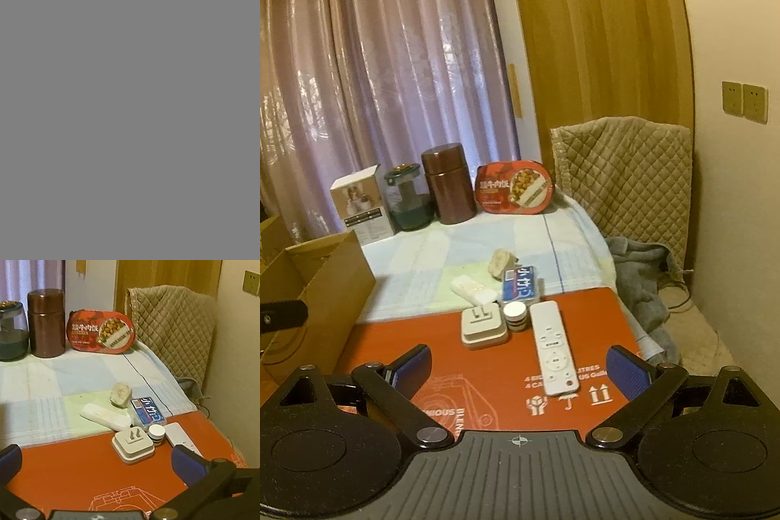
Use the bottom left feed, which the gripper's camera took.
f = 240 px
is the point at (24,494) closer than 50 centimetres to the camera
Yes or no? Yes.
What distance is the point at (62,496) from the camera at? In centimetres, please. 32 centimetres.
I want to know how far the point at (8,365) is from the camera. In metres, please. 0.60 metres.
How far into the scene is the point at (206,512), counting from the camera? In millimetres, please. 60 millimetres.
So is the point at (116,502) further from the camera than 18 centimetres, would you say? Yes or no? Yes.
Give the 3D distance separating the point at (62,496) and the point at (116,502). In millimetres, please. 83 millimetres.
